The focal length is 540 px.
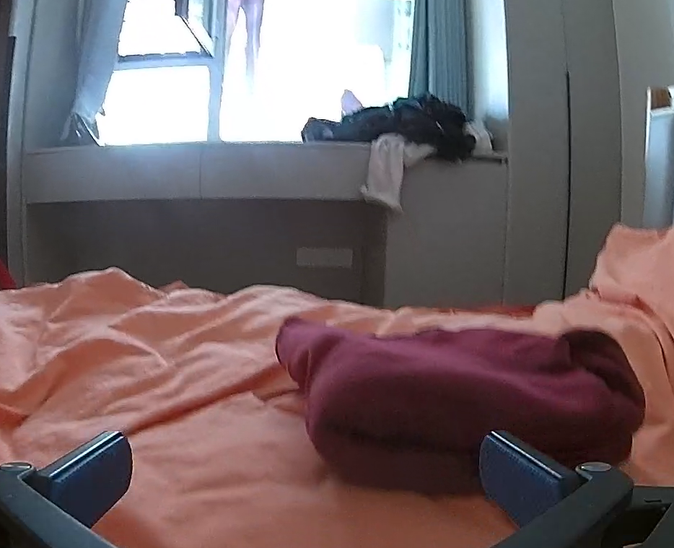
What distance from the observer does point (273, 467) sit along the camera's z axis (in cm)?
28.4

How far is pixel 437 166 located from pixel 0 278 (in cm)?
146.9

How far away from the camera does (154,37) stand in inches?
93.73

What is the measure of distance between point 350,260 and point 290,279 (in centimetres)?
28.1

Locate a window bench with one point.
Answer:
[226,168]

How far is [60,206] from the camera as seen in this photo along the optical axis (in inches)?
79.54

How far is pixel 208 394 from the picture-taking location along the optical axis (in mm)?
449

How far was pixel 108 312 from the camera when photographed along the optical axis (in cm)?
73.2

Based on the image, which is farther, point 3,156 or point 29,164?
point 29,164

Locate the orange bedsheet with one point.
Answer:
[11,385]

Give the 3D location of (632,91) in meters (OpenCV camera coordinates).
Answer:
(1.198, -0.752, 1.859)

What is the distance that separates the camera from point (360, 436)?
25.9cm

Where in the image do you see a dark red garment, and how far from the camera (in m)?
(459,392), 0.266 m

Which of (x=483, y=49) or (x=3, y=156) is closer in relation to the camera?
(x=3, y=156)

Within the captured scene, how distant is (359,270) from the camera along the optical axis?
242.2 cm

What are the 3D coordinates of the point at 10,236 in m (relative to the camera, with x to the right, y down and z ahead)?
(-1.128, -0.146, 1.624)

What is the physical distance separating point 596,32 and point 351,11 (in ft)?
4.24

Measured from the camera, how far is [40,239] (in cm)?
186.1

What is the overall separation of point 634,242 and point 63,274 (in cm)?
208.0
